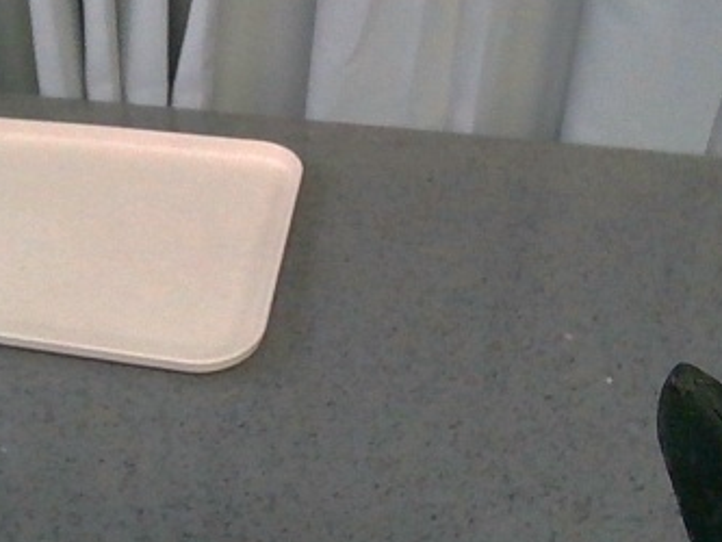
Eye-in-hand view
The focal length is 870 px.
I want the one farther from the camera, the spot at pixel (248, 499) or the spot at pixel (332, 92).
Seen from the camera, of the spot at pixel (248, 499) and the spot at pixel (332, 92) the further one is the spot at pixel (332, 92).
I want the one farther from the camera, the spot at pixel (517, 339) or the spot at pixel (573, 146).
Seen from the camera, of the spot at pixel (517, 339) and the spot at pixel (573, 146) the further one is the spot at pixel (573, 146).
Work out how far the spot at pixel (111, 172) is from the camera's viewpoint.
The range from the camera to the spot at pixel (111, 172) is 58.6 centimetres.
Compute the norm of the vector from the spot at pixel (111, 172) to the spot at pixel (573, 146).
Measured point to point, the spot at pixel (111, 172) and the spot at pixel (573, 146) are 34.4 centimetres apart.
